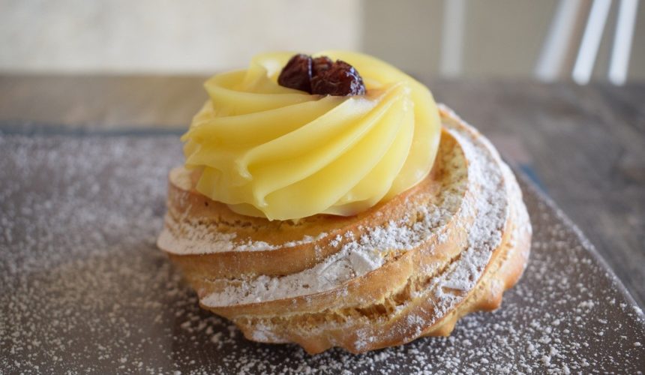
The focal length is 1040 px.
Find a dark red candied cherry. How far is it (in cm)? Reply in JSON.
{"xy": [338, 81], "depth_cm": 26.8}
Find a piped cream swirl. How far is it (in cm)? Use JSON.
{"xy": [310, 141], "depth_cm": 25.9}
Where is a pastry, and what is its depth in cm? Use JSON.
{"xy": [346, 216], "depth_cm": 26.5}
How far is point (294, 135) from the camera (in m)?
0.258
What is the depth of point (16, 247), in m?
0.321
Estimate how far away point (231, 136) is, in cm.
26.7
